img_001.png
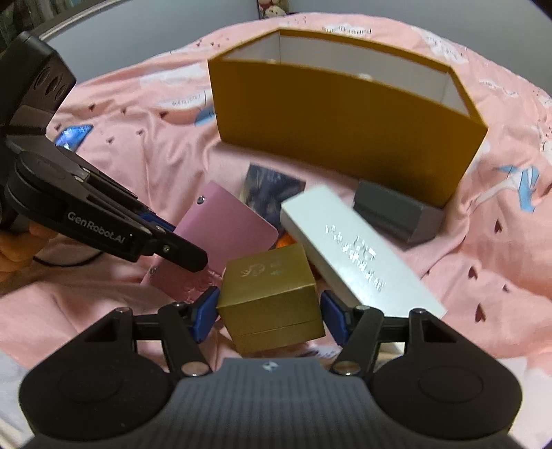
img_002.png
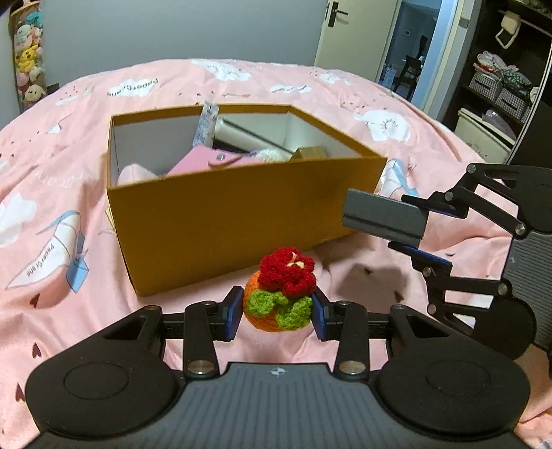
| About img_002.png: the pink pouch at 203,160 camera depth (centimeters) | 25.8 |
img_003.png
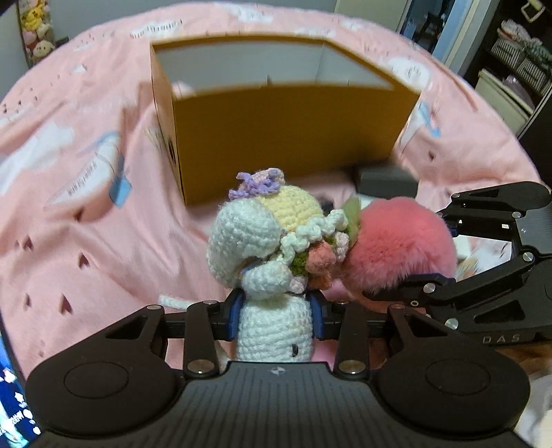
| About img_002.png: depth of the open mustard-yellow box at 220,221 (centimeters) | 20.5 |
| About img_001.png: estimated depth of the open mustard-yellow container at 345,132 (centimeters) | 24.1 |
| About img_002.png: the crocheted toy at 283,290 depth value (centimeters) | 12.6 |
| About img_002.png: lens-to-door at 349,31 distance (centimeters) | 175.2 |
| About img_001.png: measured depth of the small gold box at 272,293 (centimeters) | 12.1 |
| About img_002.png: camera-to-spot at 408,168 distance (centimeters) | 40.2 |
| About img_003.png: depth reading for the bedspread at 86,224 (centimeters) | 18.1 |
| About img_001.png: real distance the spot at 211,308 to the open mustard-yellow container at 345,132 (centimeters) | 21.3 |
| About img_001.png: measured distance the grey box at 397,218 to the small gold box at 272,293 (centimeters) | 14.6 |
